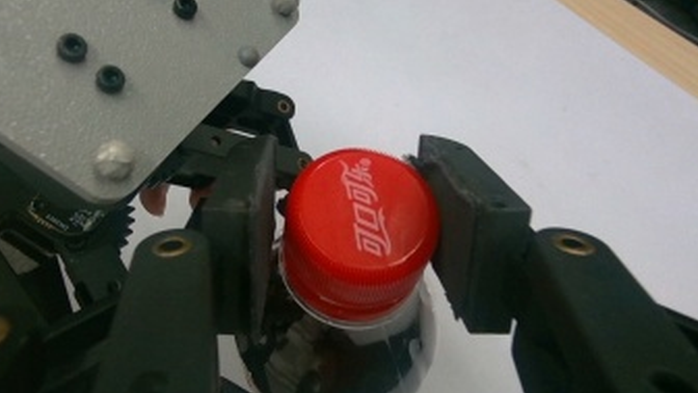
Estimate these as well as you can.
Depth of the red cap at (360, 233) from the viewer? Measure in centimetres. 10.1 centimetres
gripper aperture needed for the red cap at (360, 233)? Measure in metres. 0.034 metres
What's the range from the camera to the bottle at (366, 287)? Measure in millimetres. 96 millimetres
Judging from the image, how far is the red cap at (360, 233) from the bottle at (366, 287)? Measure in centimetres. 1.2 centimetres
